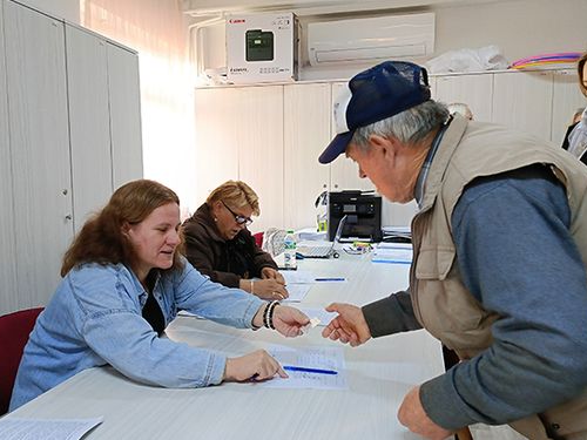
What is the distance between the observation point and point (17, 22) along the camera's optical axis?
95.7 inches

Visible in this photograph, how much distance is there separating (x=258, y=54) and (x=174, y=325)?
324cm

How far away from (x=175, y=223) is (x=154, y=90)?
121 inches

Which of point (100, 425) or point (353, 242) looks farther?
point (353, 242)

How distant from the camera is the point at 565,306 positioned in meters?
0.76

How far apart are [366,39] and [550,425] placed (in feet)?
13.4

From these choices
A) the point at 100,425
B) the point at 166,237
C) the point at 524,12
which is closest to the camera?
the point at 100,425

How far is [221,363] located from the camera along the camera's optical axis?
1330 mm

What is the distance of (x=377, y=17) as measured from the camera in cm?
464

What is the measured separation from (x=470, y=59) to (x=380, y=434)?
3.85 metres

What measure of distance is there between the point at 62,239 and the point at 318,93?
102 inches

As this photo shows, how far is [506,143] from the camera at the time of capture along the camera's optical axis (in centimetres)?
89

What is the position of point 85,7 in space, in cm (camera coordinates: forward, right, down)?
(359, -140, -142)

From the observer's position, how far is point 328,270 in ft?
9.25

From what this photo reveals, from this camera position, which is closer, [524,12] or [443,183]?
[443,183]

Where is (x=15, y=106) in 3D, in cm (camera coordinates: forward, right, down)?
(243, -126, -52)

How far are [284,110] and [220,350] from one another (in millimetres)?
3363

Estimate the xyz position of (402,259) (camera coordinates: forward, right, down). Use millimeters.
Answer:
(3026, 604, 222)

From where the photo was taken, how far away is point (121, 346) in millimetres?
1322

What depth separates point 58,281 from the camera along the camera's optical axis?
2.79 metres

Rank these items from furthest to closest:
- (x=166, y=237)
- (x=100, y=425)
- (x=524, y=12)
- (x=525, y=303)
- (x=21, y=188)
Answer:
(x=524, y=12)
(x=21, y=188)
(x=166, y=237)
(x=100, y=425)
(x=525, y=303)

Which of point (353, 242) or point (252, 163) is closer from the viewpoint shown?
point (353, 242)

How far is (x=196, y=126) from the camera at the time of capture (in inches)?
192
